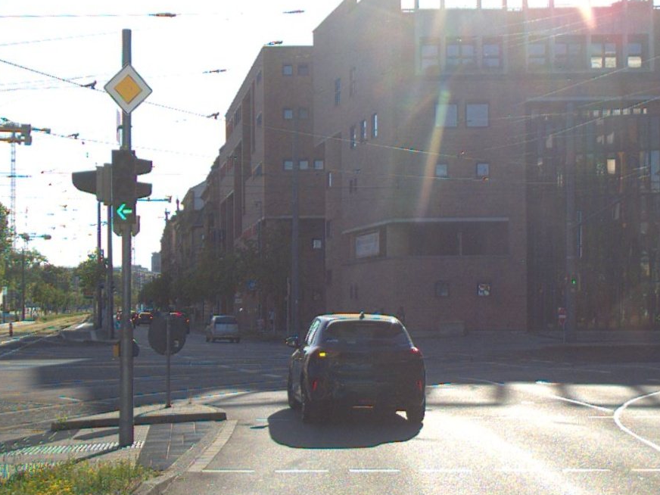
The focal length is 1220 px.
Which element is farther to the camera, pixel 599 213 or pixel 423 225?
pixel 423 225

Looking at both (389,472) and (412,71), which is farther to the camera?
(412,71)

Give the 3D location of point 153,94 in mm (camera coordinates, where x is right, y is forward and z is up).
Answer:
(-2048, 14366, 1685)

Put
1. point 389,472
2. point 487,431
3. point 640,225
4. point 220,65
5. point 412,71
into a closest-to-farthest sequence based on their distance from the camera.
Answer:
point 389,472 < point 487,431 < point 220,65 < point 640,225 < point 412,71

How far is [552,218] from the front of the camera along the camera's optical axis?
70.1 meters

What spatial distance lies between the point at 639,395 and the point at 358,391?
7.53m

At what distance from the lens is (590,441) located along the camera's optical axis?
14004 mm

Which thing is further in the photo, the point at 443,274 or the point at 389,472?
the point at 443,274

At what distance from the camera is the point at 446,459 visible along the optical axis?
40.4 feet

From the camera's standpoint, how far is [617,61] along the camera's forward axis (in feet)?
235

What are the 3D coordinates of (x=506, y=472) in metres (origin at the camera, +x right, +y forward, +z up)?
(1.63, 11.16, -1.98)

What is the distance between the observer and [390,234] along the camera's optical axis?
7232 cm

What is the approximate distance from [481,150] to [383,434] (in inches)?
2229

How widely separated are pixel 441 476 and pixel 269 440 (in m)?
3.62

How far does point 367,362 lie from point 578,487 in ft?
19.5

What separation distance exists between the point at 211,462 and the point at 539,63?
202 feet

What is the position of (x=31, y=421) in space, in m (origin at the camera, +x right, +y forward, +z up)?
(-4.58, 18.92, -2.55)

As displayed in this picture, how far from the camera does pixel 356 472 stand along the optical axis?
36.1 feet

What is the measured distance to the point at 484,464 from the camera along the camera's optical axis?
11.9 meters

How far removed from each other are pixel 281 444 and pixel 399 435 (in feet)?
5.79

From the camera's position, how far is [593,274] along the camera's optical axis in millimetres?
68485

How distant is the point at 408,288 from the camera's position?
70.6 meters

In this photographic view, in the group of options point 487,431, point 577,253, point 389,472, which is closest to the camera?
point 389,472
